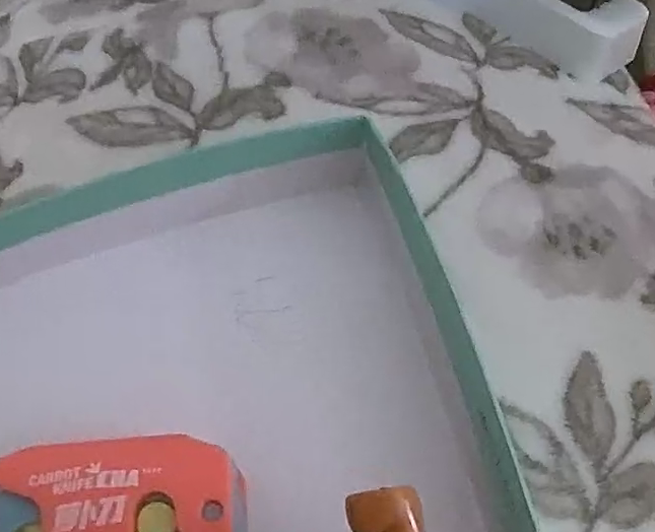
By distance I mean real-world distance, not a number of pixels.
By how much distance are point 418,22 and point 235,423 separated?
0.206 m

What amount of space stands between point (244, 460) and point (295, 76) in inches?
6.50

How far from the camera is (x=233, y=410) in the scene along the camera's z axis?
0.571 ft

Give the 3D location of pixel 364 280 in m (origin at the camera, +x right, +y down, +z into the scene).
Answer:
(0.011, 0.005, 0.196)

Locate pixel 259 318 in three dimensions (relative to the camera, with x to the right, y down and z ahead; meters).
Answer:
(-0.021, 0.016, 0.191)

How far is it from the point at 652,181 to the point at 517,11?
10.0 cm

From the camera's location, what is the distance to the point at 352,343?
184 mm

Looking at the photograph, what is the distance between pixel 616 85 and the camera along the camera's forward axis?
10.08 inches

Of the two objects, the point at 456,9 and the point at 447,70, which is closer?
the point at 447,70

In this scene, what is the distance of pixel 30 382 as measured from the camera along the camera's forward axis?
184 mm

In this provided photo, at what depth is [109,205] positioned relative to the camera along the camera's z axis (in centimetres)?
19.9

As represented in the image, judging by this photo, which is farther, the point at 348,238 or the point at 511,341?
the point at 348,238

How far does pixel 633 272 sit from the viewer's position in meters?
0.198

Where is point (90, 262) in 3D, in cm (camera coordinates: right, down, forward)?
(-8.2, -0.4, 20.8)

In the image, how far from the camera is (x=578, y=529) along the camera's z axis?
0.151 metres

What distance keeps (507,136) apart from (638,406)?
115mm

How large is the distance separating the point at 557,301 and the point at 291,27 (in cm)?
17.6

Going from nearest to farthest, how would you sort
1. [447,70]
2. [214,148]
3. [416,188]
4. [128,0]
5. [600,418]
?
[600,418] < [214,148] < [416,188] < [447,70] < [128,0]

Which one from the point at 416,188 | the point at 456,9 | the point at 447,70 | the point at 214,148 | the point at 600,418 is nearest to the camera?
the point at 600,418

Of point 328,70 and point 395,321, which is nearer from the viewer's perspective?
point 395,321

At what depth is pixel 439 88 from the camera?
25.2 centimetres

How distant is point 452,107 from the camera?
0.245 meters

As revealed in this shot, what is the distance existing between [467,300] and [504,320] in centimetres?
1.3
